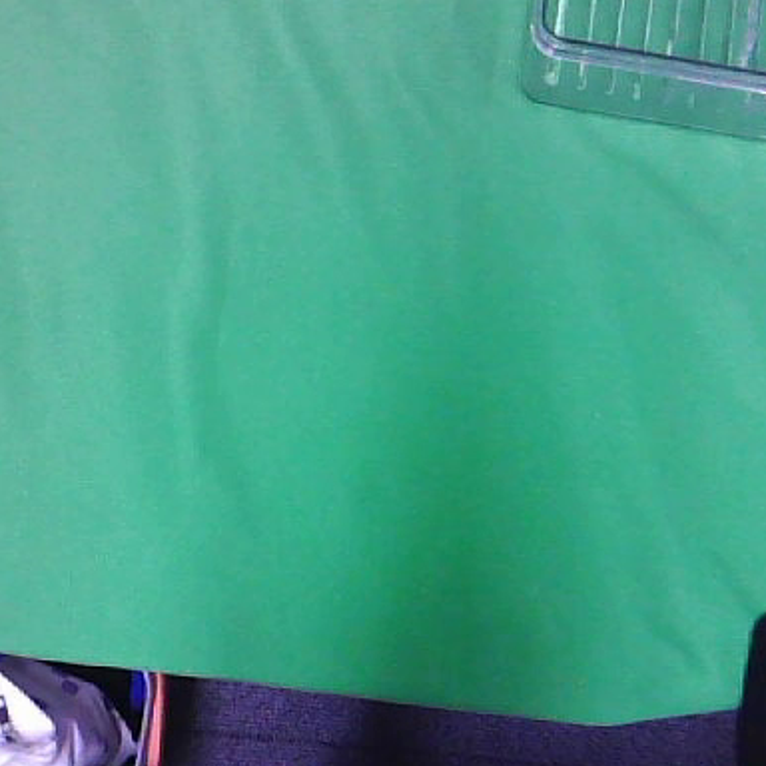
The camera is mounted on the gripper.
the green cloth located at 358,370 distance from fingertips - 9 inches
